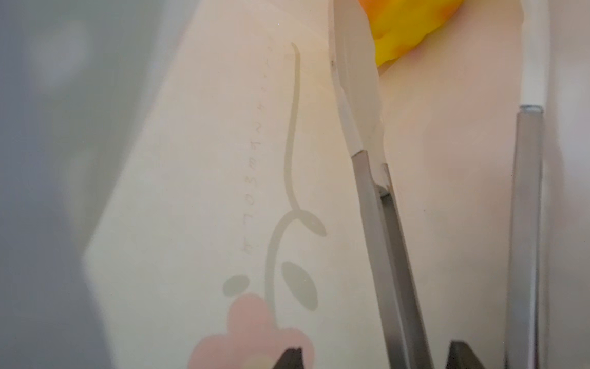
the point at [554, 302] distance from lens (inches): 3.6
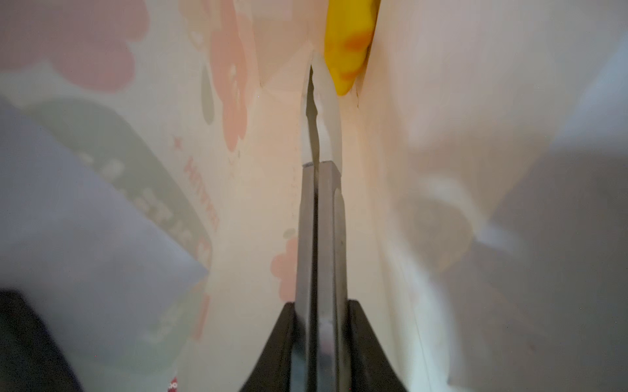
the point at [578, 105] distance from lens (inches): 2.2
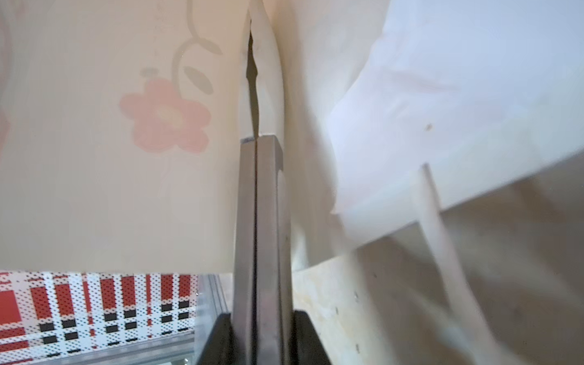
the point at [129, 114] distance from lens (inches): 5.2
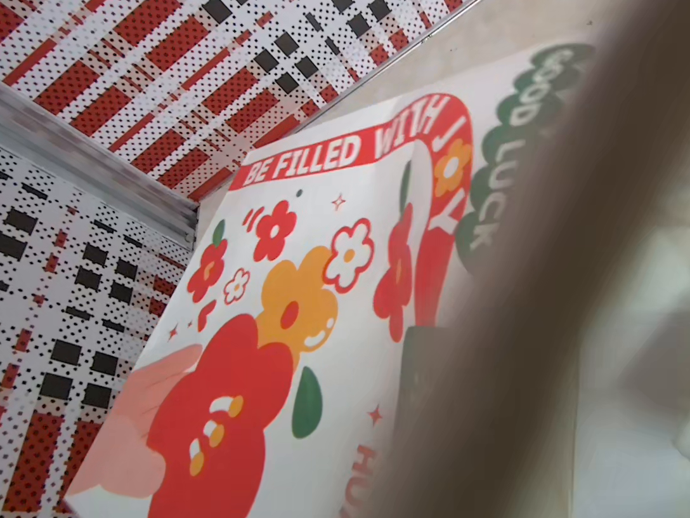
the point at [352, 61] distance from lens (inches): 20.7
